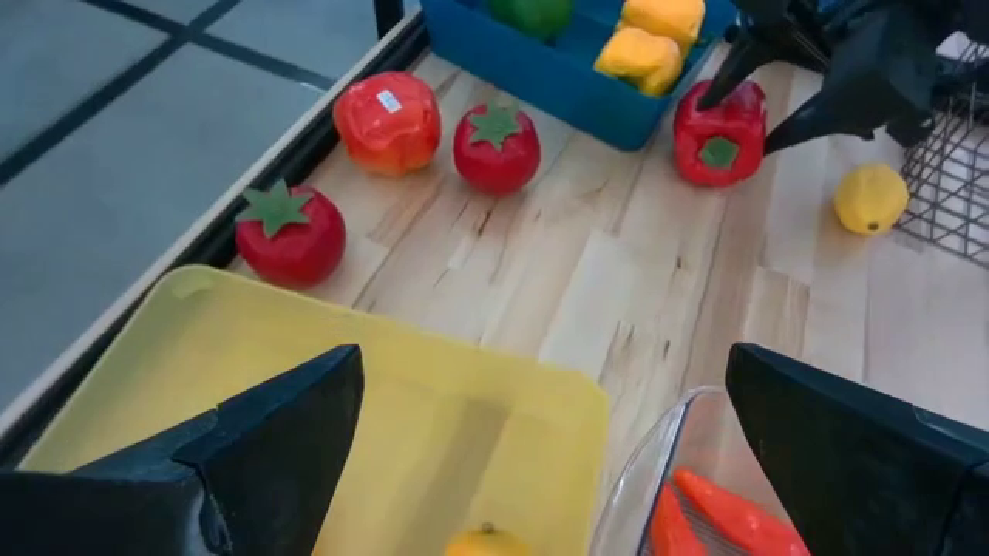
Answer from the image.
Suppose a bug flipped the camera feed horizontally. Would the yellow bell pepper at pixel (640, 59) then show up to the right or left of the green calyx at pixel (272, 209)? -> left
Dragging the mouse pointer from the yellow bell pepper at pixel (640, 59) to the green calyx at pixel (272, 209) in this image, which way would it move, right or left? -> left
